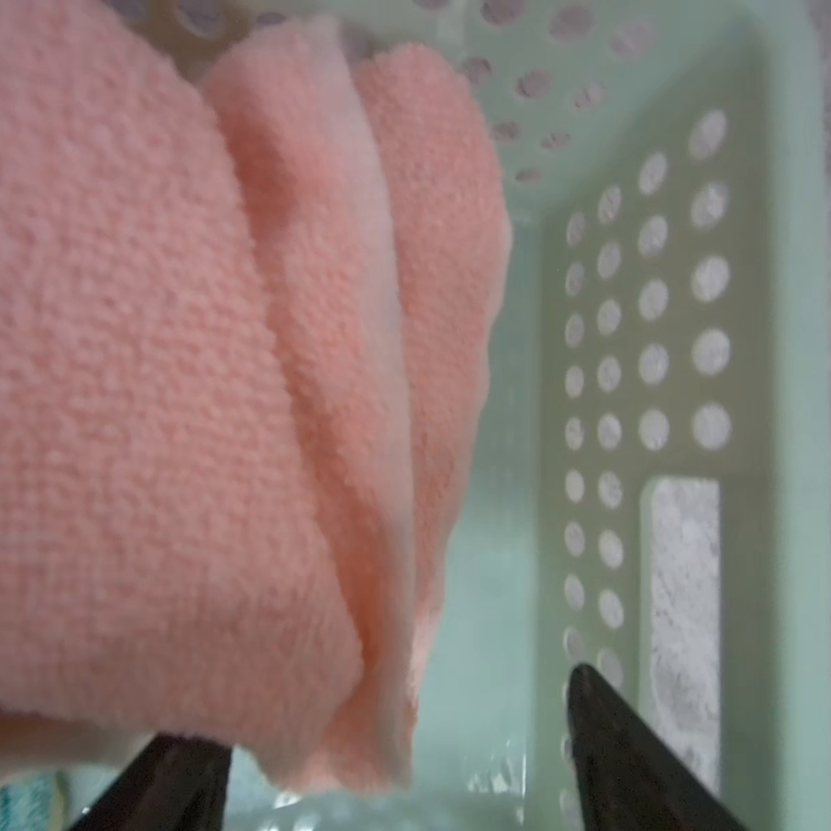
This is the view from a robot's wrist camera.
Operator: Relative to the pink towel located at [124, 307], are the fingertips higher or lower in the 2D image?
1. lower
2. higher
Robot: 1
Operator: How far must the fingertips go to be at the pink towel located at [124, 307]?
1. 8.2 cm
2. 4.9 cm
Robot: 1
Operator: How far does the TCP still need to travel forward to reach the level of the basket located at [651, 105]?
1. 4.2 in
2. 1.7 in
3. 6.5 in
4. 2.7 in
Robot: 4
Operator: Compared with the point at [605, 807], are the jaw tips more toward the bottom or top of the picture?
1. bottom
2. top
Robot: 2
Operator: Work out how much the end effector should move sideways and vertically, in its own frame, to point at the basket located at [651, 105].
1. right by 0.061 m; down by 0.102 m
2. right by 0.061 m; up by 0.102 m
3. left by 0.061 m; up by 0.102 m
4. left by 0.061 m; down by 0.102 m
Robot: 2
